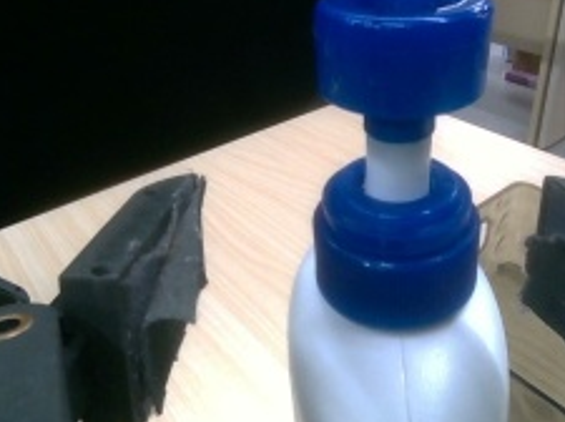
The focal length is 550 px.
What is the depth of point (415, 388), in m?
0.104
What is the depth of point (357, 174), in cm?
11.6
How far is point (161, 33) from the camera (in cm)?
133.9
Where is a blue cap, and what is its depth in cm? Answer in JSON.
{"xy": [405, 21], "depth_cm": 8.3}
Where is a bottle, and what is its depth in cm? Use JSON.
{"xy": [398, 342], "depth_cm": 11.0}
